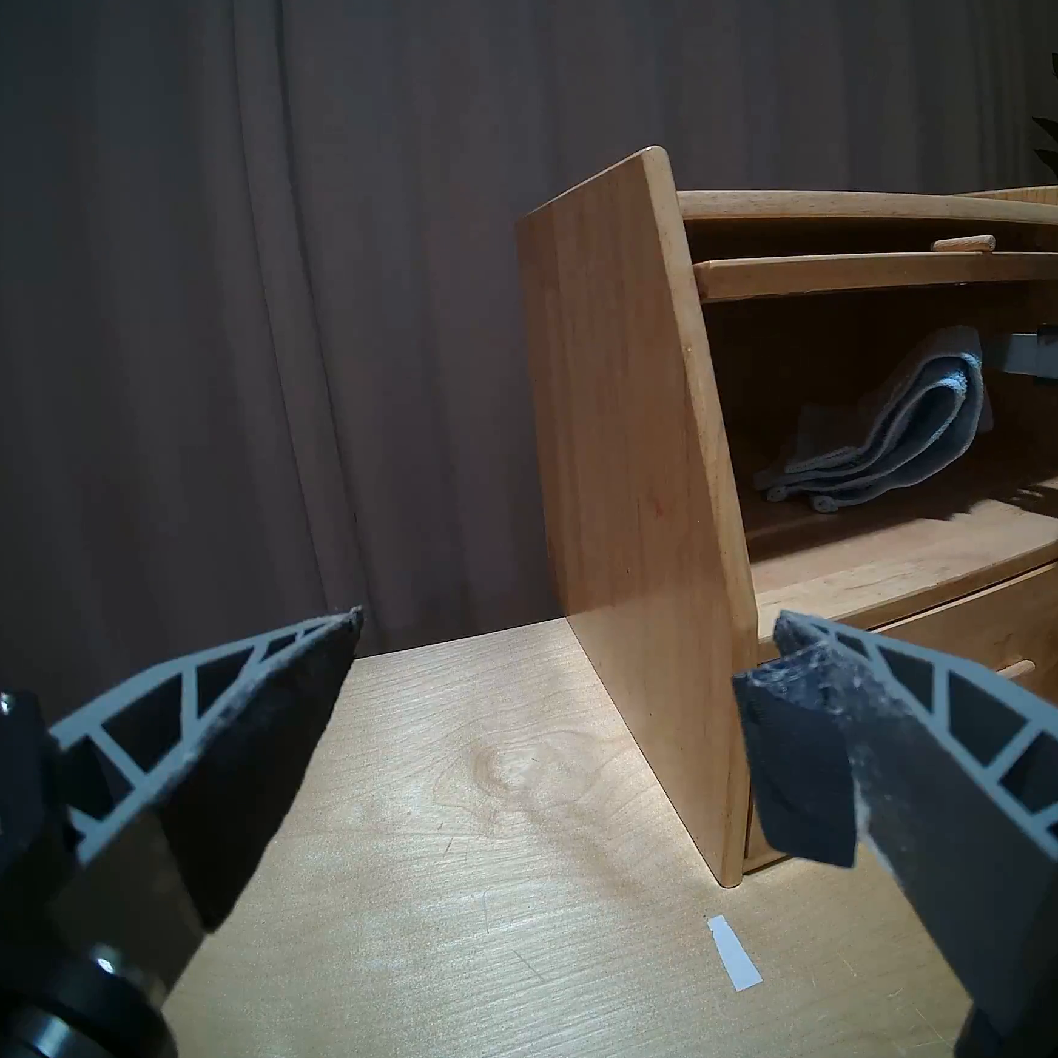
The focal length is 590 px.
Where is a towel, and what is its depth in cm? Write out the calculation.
Location: (853, 453)
Opposite edges: (768, 497), (981, 376)
Size in the image = sqrt((981 - 768)**2 + (497 - 376)**2) = 245 px
Real size ~ 15.9 cm
Depth = focal length * real size / size in the image = 590 * 15.9 / 245 = 38.3 cm
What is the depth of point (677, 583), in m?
0.31
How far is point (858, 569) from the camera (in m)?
0.33
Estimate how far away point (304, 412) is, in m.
0.98
